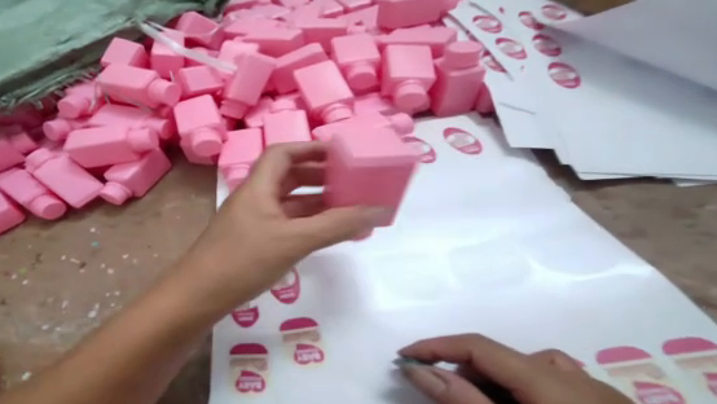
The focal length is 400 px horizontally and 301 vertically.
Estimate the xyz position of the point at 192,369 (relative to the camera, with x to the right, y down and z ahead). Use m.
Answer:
(-0.113, 0.157, 0.268)

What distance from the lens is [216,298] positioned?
0.180m

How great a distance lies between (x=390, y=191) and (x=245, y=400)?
7.55 inches

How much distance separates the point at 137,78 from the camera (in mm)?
342

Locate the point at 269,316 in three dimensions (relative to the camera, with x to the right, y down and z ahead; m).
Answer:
(-0.062, 0.107, 0.285)

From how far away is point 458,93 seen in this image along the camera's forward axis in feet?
1.446

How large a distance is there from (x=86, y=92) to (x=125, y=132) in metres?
0.095

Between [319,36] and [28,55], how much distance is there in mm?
316

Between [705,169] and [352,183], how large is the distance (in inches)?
12.76

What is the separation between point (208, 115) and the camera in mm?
357

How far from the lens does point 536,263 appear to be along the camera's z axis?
32.5 cm

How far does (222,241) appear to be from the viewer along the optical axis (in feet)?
0.623

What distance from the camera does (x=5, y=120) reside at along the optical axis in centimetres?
38.2

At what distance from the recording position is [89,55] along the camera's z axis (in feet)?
1.212

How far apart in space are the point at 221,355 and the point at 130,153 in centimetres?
24.9

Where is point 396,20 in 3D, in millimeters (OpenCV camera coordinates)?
(39, -280, 506)

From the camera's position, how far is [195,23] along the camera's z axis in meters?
0.428

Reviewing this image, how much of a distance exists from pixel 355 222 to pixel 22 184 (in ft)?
1.190
